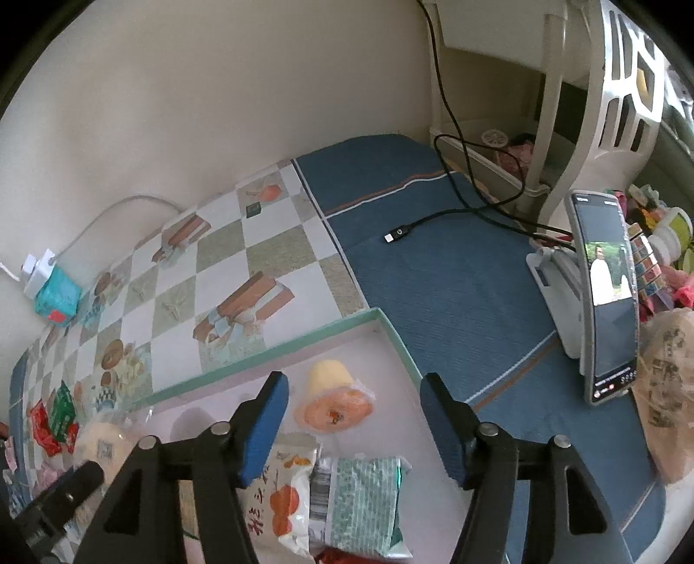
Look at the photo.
nearest pick (the white-orange packet @ (282, 490), the stand @ (563, 303)):
The white-orange packet.
front-most of pixel (547, 244), the tray @ (262, 358):
The tray @ (262, 358).
lens-to-blue cloth @ (456, 282) distance:
0.215 meters.
